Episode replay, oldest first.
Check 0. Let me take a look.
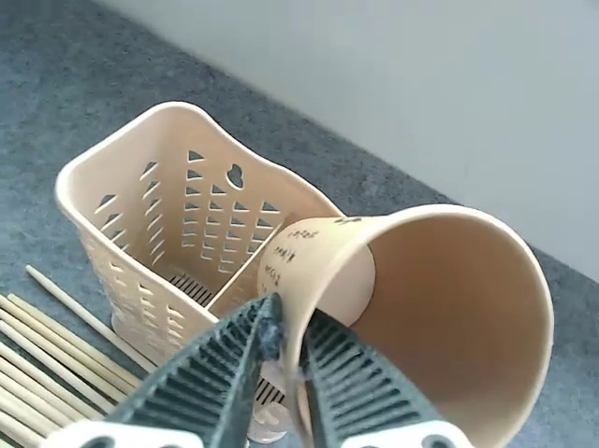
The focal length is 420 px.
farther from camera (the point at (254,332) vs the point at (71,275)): The point at (71,275).
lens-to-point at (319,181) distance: 39.3 cm.
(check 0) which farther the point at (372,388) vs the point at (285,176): The point at (285,176).
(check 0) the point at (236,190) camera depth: 21.7 cm.
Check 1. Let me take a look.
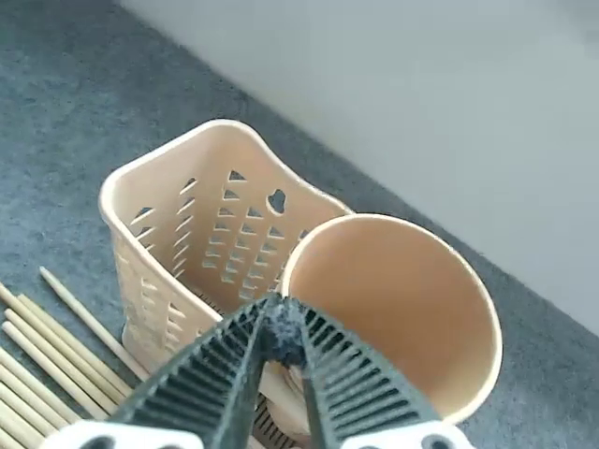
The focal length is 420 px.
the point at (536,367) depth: 36.4 cm.
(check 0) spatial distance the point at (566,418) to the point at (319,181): 28.4 cm.
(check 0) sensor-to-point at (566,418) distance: 33.9 cm.
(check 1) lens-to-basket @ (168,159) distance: 17.2 cm.
